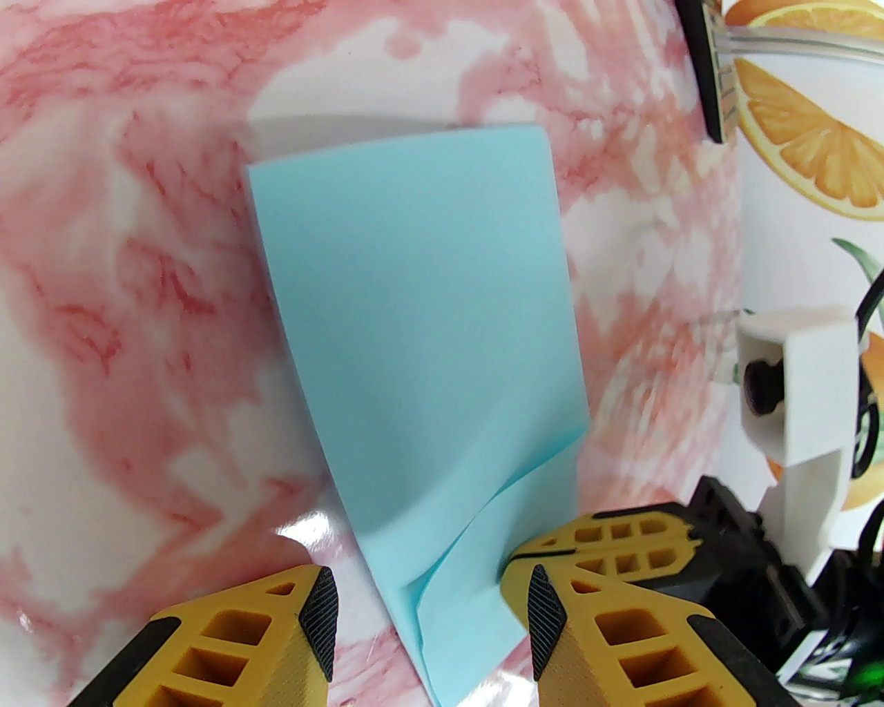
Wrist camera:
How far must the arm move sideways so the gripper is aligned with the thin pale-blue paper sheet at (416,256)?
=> right 0.004m
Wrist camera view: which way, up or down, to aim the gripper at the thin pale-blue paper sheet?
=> up
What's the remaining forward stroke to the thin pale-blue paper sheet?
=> 0.036m
